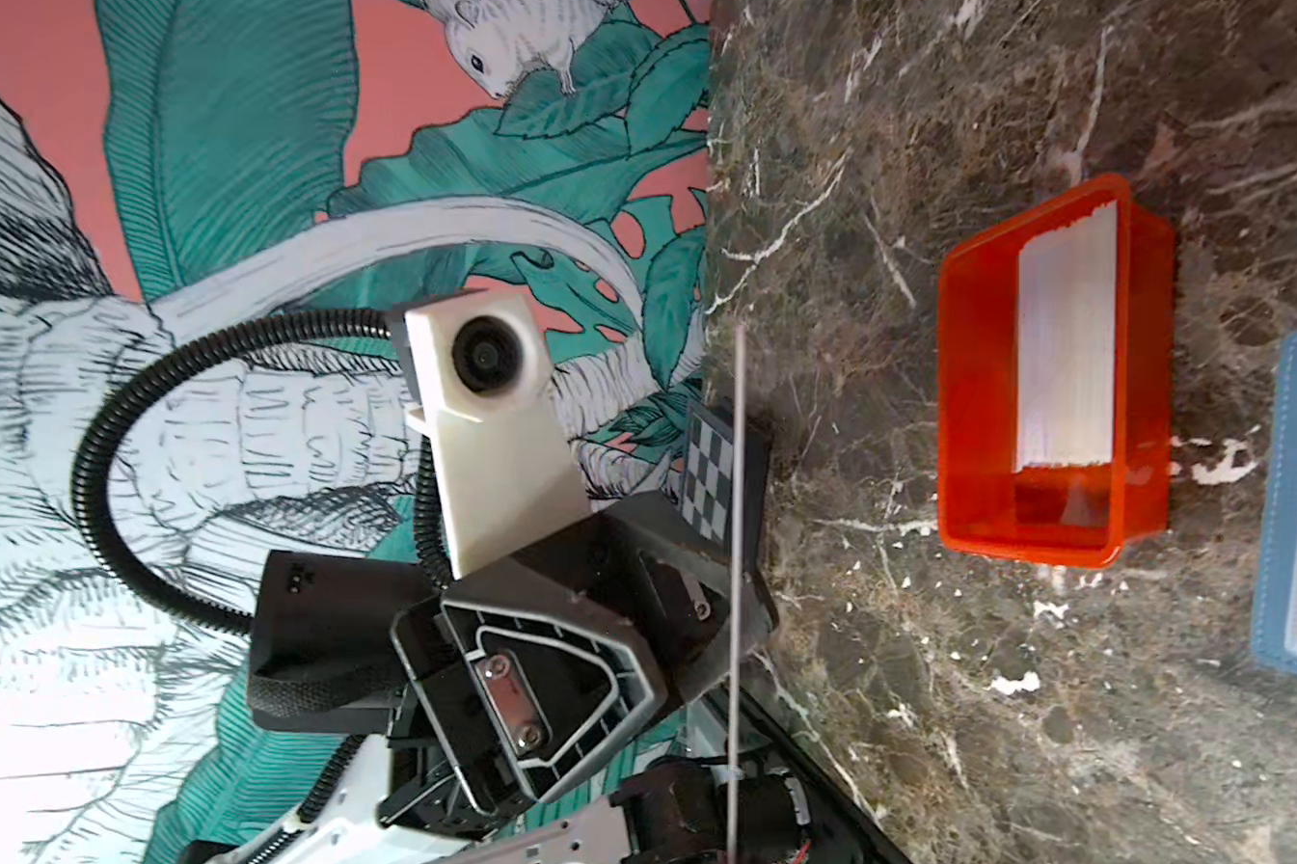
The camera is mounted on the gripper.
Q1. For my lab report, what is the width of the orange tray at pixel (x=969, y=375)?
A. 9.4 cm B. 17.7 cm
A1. A

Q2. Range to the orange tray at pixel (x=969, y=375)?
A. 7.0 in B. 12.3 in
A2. B

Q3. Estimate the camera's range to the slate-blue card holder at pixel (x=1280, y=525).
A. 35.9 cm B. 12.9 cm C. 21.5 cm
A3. C

